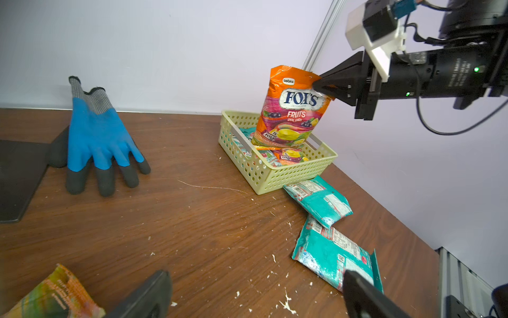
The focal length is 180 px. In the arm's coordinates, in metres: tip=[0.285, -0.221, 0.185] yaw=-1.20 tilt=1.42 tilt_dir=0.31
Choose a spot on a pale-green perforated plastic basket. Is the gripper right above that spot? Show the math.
Pale-green perforated plastic basket: at (275, 176)
Where the gripper would land: below the picture
Error right in the picture ≈ 0.087 m
Error up in the picture ≈ 0.252 m
Picture right, in the arm's axes = (cos(yaw), sin(yaw)) = (cos(-1.20), sin(-1.20)) = (0.362, -0.932)
Picture up, in the arm's axes = (-sin(yaw), cos(yaw)) = (0.932, 0.362)
Move = error right · picture right + error up · picture up = 0.087 · (0.362, -0.932) + 0.252 · (0.932, 0.362) = (0.266, 0.010) m
New position = tip + move = (0.285, -0.221) + (0.266, 0.010) = (0.551, -0.211) m
Length of the move = √(0.266² + 0.010²) = 0.266 m
Lined up (within 0.02 m)? 0.266 ≥ 0.02, so no
